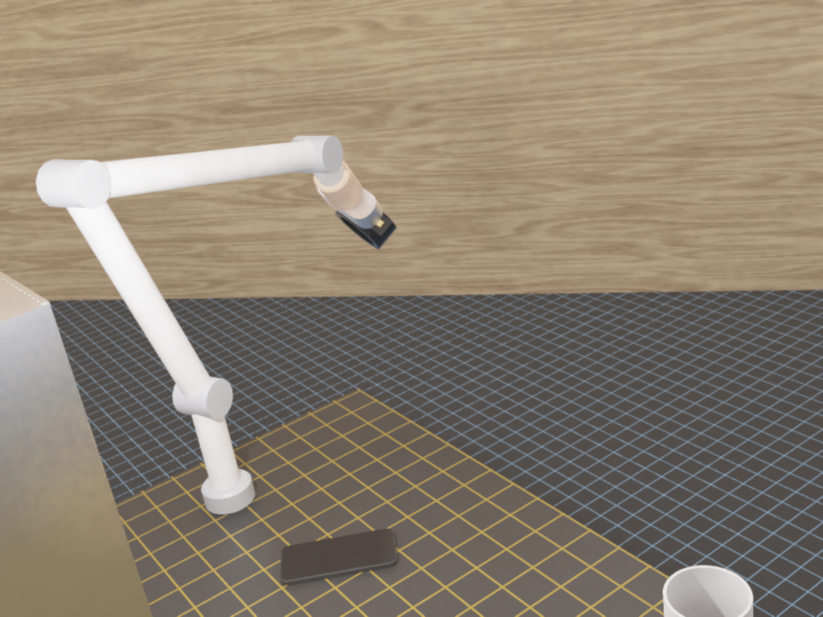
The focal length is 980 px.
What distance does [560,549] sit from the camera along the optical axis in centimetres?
124.8

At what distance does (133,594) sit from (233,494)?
30.1 cm

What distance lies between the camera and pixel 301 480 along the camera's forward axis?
1472mm

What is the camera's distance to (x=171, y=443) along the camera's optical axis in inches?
116.86

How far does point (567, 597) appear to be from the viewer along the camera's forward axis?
1.168m

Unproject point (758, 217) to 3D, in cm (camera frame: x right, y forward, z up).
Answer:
(113.6, 322.1, 29.9)

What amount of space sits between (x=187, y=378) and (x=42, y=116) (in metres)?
2.853

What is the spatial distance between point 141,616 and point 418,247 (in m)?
2.567

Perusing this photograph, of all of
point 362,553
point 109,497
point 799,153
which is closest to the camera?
point 109,497

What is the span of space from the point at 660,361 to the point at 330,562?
193.1 centimetres

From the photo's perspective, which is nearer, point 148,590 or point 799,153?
point 148,590

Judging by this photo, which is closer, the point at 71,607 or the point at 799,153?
the point at 71,607

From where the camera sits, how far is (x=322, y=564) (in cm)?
127.6

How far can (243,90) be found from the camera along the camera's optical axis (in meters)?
3.525

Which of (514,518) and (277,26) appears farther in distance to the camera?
(277,26)

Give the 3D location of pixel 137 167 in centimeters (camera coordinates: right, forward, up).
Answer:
(-33.4, 119.6, 17.2)

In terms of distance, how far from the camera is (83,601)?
1079 millimetres

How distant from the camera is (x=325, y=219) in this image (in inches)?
144.33

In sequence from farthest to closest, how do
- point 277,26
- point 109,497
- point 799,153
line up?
1. point 277,26
2. point 799,153
3. point 109,497

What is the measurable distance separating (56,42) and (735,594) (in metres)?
3.350

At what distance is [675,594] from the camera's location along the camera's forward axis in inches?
41.24

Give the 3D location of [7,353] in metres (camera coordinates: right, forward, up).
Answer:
(-0.394, 0.960, -0.044)

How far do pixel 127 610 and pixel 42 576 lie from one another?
120mm
